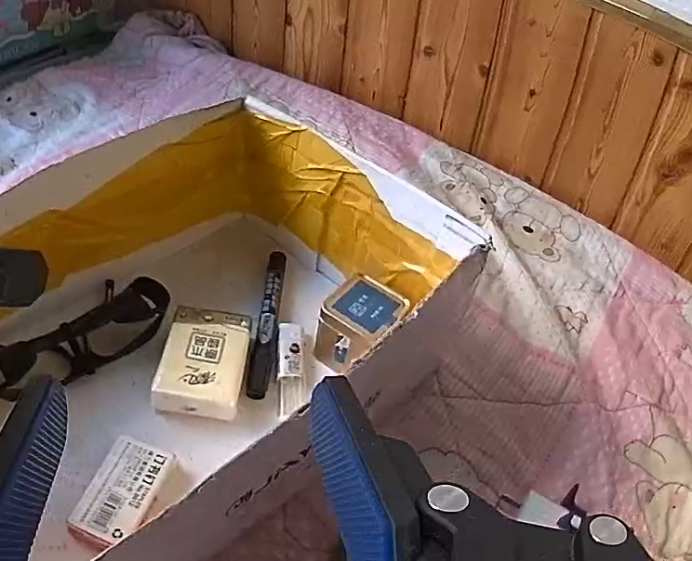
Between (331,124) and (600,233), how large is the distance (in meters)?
0.313

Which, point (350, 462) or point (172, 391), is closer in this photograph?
point (350, 462)

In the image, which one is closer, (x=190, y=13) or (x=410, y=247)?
(x=410, y=247)

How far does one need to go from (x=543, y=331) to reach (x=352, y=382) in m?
0.253

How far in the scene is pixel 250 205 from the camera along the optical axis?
47.9 centimetres

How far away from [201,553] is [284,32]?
24.20 inches

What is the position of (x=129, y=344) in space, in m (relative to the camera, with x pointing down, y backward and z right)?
(0.045, -0.367, -0.145)

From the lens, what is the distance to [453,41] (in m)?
0.563

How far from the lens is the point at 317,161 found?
0.400 metres

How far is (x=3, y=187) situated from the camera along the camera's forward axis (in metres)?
0.480

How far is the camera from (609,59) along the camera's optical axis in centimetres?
48.0

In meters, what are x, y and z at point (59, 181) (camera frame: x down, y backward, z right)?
(-0.064, -0.331, -0.183)

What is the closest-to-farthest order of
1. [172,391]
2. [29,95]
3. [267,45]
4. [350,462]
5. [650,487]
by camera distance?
[350,462], [172,391], [650,487], [29,95], [267,45]

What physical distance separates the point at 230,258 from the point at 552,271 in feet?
0.961

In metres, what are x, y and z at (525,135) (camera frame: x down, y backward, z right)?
(-0.147, -0.577, 0.197)

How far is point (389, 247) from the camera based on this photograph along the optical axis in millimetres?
393

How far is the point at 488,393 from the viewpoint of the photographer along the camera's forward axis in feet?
1.317

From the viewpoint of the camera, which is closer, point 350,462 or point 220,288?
point 350,462

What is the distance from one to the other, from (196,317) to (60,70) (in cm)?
49.5

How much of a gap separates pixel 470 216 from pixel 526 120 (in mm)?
125

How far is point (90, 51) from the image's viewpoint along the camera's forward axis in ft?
2.396

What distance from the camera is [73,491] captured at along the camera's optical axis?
0.968ft

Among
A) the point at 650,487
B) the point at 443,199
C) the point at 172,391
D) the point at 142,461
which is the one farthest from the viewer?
the point at 443,199
